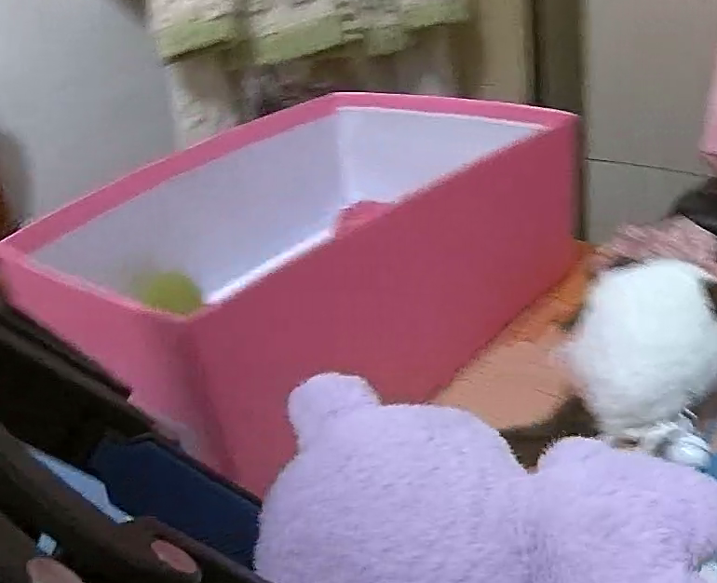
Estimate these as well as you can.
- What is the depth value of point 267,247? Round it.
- Estimated at 52 cm.
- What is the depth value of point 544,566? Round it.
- Estimated at 11 cm.
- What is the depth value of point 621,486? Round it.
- Estimated at 12 cm.
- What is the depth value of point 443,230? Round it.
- Estimated at 33 cm.
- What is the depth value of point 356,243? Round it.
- Estimated at 28 cm.
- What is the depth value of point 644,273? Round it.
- Estimated at 30 cm.
